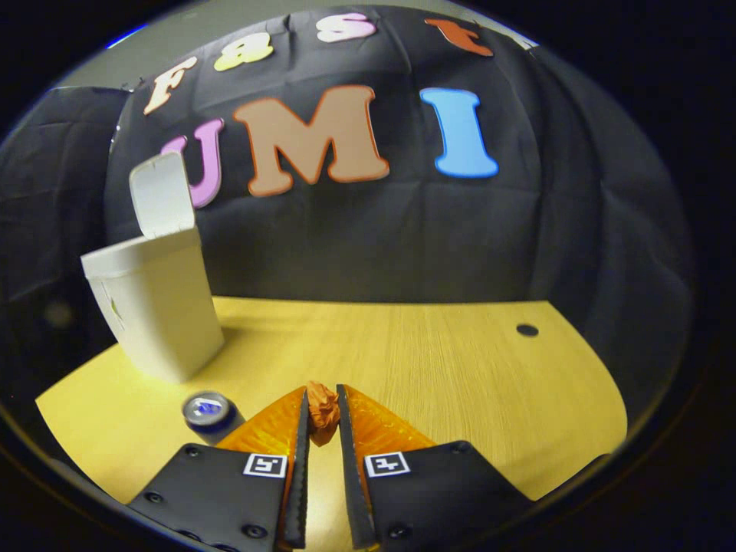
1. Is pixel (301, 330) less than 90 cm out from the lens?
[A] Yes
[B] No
[A]
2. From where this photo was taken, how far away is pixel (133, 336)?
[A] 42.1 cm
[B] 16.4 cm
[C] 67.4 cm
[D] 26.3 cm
[D]
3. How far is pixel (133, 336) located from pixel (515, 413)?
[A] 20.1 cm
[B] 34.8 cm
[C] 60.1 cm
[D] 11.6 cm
[C]
